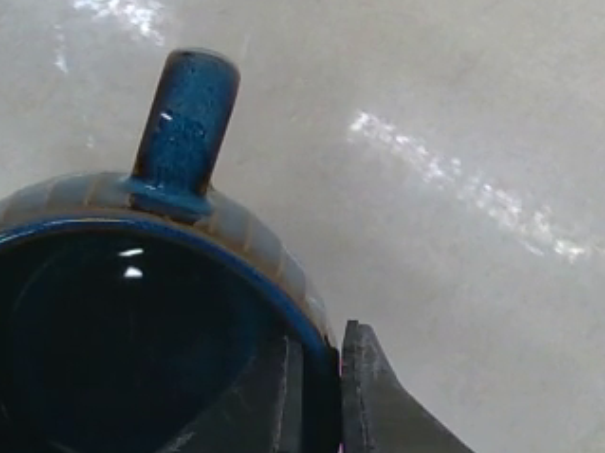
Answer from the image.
Query: So how far is the spot at (122, 4) from the spot at (484, 88)? [metres]
Result: 0.126 metres
Query: So how far is the spot at (321, 118) from the spot at (23, 362)? [metres]
Result: 0.139 metres
Query: So how far is the spot at (40, 86) from the spot at (596, 201)? [metres]
Result: 0.197 metres
